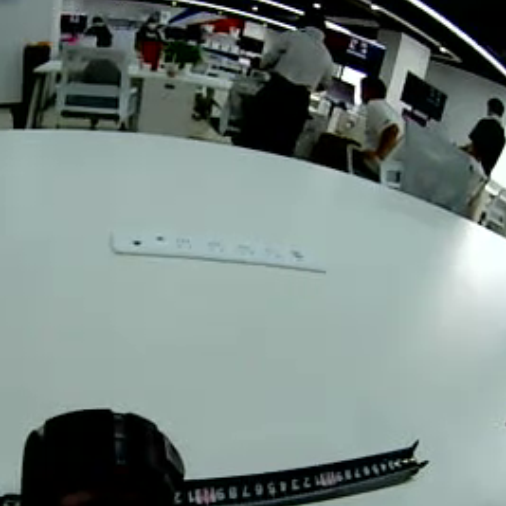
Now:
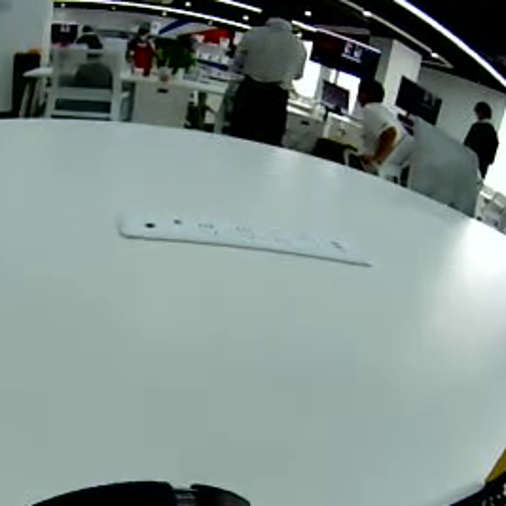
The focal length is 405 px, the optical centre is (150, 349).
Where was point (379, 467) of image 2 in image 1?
[293, 430]
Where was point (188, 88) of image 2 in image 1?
[195, 83]
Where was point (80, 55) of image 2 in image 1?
[89, 52]
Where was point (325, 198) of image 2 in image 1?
[301, 206]
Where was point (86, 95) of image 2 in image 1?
[95, 91]
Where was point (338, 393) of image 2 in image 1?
[269, 375]
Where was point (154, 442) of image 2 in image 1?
[127, 403]
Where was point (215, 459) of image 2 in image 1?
[167, 415]
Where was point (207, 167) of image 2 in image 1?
[196, 180]
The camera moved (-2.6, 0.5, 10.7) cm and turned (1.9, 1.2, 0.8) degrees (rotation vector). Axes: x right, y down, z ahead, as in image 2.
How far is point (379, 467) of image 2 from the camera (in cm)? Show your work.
Match in image 1: (293, 430)
Lens distortion: too large to triangulate
Depth ≈ 20.8 cm
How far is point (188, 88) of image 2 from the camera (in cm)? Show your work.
Match in image 1: (195, 83)
Lens distortion: too large to triangulate
Depth ≈ 259.0 cm
